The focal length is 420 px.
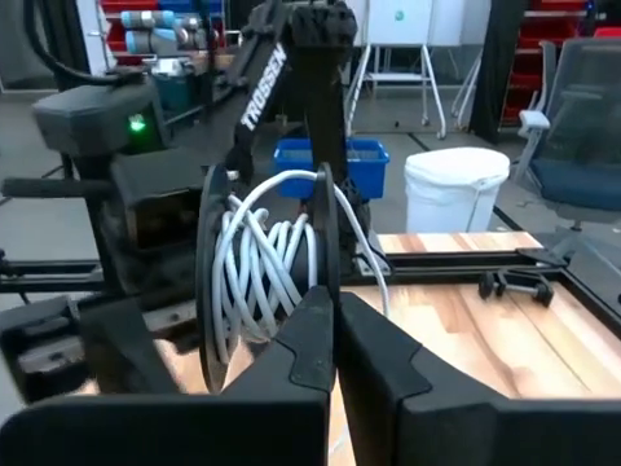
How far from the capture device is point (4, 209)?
2.821 metres

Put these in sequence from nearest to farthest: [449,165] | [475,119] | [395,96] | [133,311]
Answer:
[133,311] → [449,165] → [475,119] → [395,96]

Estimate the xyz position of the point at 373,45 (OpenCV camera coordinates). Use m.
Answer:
(0.672, -2.022, 4.557)

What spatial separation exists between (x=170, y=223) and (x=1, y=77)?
6.733 meters

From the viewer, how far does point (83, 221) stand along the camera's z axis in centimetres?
263.6

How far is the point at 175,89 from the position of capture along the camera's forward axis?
2243 mm

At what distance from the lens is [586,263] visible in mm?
2154

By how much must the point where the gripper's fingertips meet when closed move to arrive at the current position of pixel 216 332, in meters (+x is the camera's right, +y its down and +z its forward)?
(-0.034, 0.010, 0.011)

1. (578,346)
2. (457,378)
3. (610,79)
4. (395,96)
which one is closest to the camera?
(457,378)

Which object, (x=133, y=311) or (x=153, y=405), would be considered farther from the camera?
(x=133, y=311)

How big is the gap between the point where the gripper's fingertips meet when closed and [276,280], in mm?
22

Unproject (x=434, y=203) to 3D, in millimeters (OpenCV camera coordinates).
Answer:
(502, -119, 1734)

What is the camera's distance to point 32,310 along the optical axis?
0.197 m

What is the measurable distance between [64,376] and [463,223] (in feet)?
5.711

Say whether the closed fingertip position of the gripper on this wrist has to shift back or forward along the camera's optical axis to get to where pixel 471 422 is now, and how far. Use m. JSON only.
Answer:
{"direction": "back", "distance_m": 0.067}

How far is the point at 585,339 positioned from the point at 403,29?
4.482m

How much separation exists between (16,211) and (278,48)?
3.104 metres

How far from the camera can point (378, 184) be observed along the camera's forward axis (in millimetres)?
2071

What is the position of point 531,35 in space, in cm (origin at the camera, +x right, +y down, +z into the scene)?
(196.5, -176.4, 380.2)

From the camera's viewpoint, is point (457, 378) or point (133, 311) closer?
point (457, 378)

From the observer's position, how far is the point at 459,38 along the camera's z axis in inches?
174.73

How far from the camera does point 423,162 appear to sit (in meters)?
1.778

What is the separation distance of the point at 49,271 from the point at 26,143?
4430 millimetres

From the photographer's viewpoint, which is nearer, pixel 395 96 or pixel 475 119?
pixel 475 119

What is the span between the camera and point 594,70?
2012 mm

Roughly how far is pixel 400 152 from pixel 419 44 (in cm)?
138.3

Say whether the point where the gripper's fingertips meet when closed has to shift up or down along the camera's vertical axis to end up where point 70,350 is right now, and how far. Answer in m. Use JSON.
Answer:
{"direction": "down", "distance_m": 0.039}
